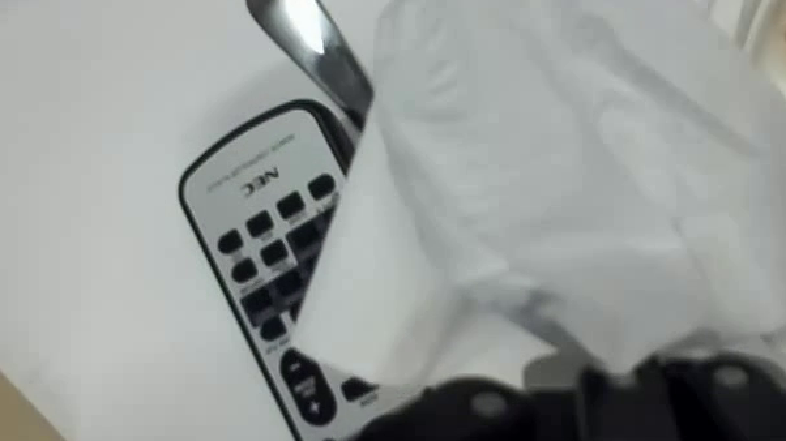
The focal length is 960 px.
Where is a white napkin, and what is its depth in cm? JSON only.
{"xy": [607, 212], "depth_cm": 14.0}
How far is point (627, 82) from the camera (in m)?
0.141
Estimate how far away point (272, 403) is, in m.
0.278
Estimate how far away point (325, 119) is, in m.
0.251
